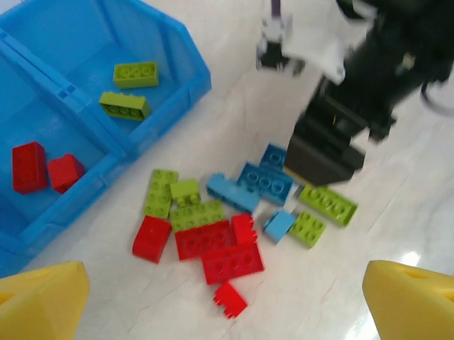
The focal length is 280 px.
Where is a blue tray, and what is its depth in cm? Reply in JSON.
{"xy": [62, 46], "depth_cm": 42.0}
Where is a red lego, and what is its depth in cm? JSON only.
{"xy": [29, 156], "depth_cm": 36.0}
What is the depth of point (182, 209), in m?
0.34
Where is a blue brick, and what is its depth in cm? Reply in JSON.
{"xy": [245, 200], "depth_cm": 31.9}
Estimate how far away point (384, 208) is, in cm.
34.0
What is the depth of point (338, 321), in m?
0.29
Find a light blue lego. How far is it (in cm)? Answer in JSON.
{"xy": [281, 222], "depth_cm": 30.6}
